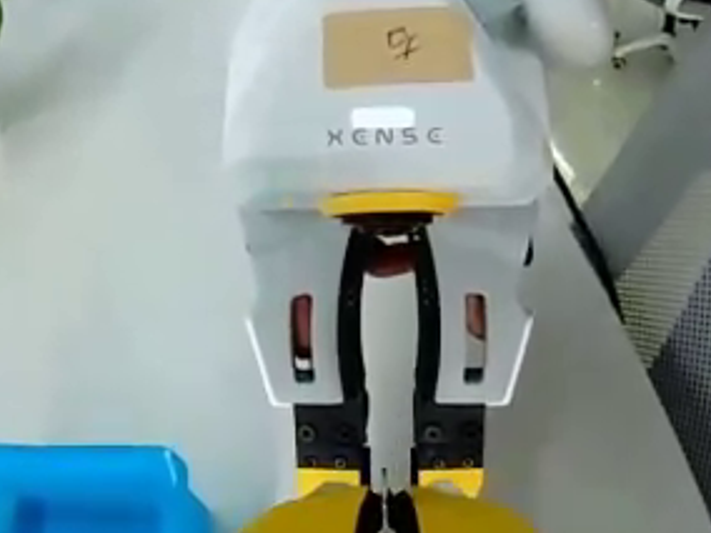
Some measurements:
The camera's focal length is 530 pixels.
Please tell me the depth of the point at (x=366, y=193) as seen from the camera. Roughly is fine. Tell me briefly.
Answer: The depth of the point at (x=366, y=193) is 9 centimetres.
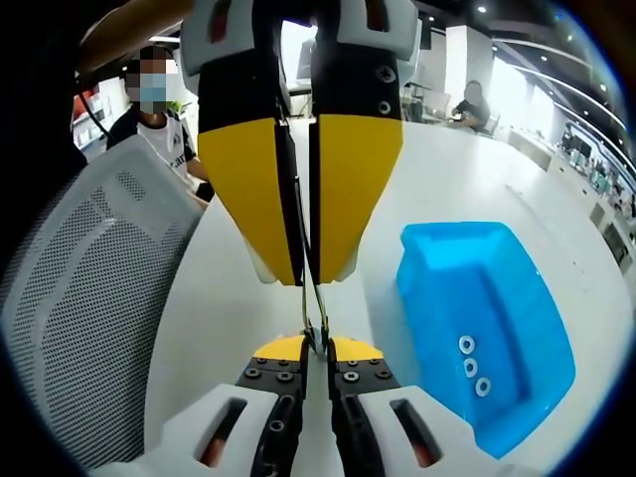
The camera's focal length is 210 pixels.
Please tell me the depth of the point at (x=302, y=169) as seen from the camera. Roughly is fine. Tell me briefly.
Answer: The depth of the point at (x=302, y=169) is 33 centimetres.
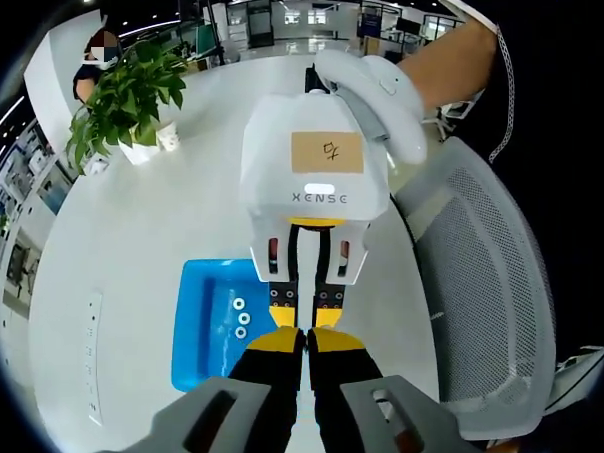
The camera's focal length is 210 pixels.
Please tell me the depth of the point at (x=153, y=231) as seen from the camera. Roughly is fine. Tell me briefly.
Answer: The depth of the point at (x=153, y=231) is 33 centimetres.
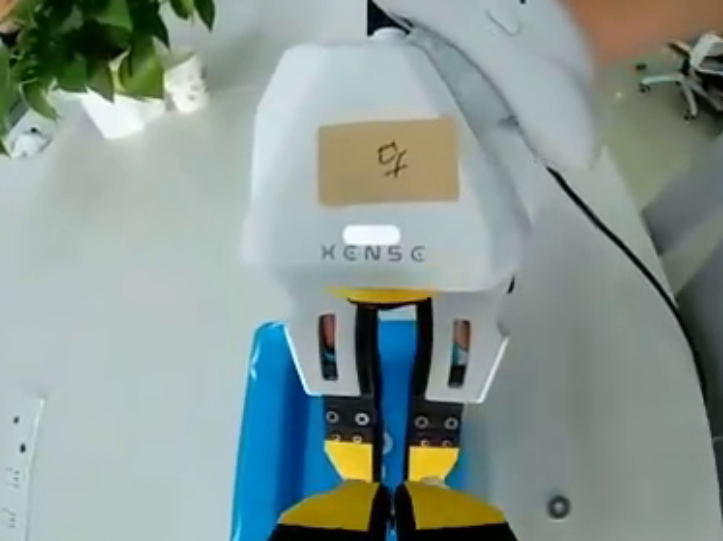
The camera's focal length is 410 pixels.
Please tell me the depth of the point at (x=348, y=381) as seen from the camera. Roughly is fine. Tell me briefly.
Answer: The depth of the point at (x=348, y=381) is 16 centimetres.
